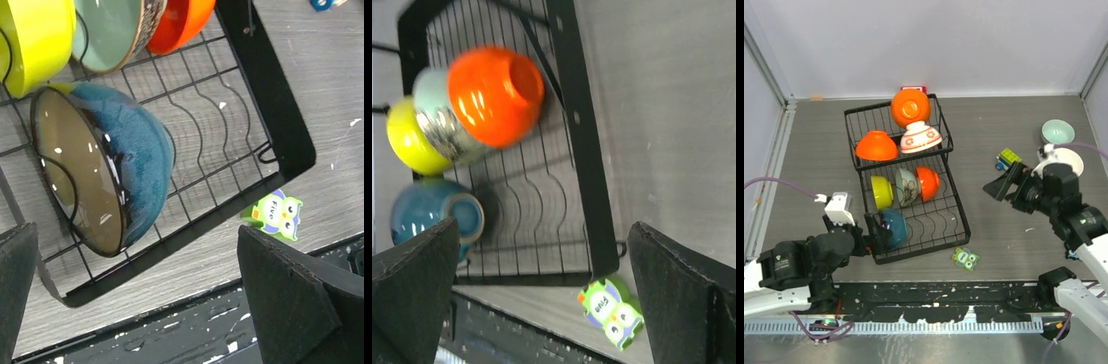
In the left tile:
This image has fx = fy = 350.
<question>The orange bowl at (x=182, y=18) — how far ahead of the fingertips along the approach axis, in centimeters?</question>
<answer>~20.8 centimeters.</answer>
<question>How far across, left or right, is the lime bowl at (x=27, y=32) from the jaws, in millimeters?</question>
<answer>Left 66 millimeters.</answer>
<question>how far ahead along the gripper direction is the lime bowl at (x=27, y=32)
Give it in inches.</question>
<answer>~4.9 inches.</answer>
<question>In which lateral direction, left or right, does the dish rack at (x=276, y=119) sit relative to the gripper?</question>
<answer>Right.</answer>
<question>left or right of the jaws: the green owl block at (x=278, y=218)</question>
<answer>Right.</answer>
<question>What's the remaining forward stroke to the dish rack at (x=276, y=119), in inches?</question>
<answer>~8.5 inches.</answer>
